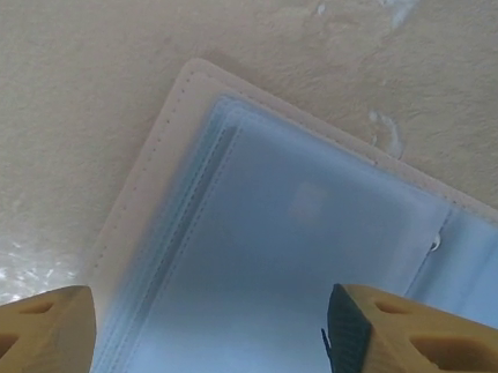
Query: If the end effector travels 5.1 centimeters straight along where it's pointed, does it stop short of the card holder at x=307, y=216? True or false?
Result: False
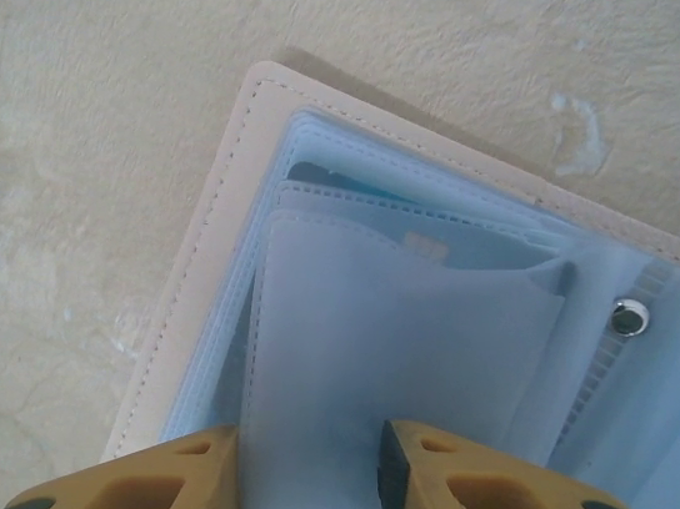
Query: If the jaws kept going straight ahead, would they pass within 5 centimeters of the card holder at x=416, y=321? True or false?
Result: True
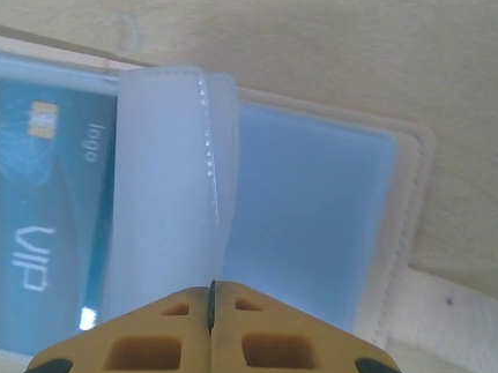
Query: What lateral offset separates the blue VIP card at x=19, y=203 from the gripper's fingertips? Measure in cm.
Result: Left 6 centimeters
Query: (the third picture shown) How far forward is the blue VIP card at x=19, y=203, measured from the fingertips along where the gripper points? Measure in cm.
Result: Approximately 5 centimeters
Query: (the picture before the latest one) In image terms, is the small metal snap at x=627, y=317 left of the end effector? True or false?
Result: False
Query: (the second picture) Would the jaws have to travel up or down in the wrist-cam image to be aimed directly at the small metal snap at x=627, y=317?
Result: Up
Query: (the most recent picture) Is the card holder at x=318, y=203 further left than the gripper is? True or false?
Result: False
